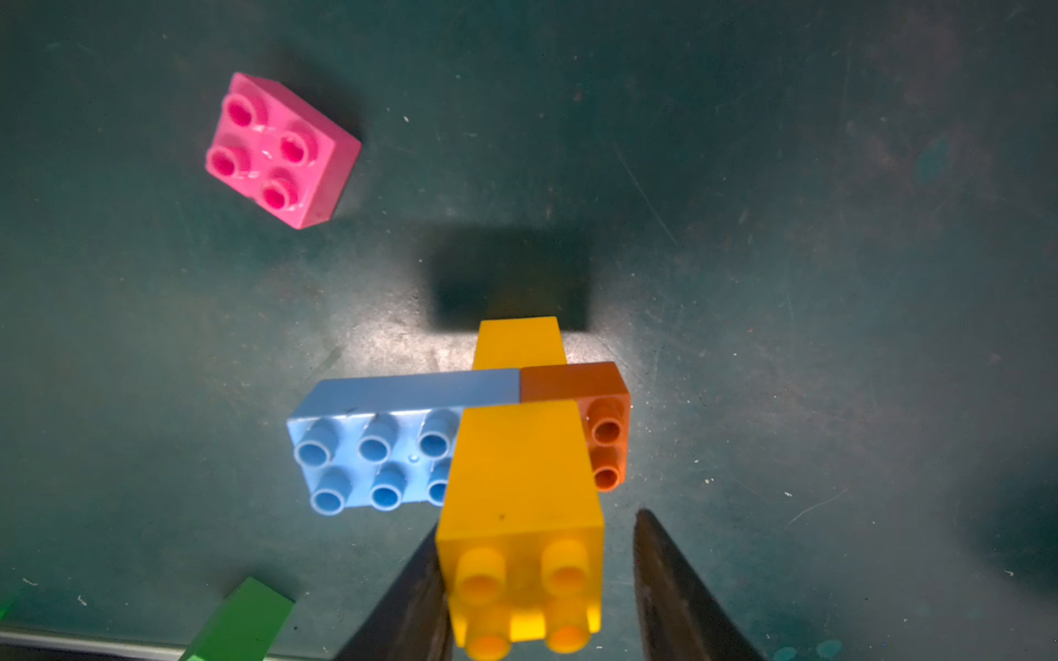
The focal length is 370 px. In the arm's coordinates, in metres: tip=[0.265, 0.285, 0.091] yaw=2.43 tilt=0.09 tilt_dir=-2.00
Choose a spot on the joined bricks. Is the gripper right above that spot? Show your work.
Joined bricks: pixel (516, 457)
Going straight down, the gripper lands at: (539, 536)
Gap right in the picture ≈ -0.005 m
Gap up in the picture ≈ 0.024 m
Picture right, in the arm's axes = (cos(yaw), sin(yaw)) = (cos(2.43), sin(2.43)) = (-0.757, 0.653)
Picture up, in the arm's axes = (-sin(yaw), cos(yaw)) = (-0.653, -0.757)
Move = gap right * picture right + gap up * picture up = -0.005 * (-0.757, 0.653) + 0.024 * (-0.653, -0.757) = (-0.012, -0.021) m
New position = tip + move = (0.265, 0.285) + (-0.012, -0.021) = (0.253, 0.264) m
Length of the move = sqrt((-0.012)^2 + (-0.021)^2) = 0.024 m
Lined up (within 0.02 m)? 0.024 >= 0.02, so no
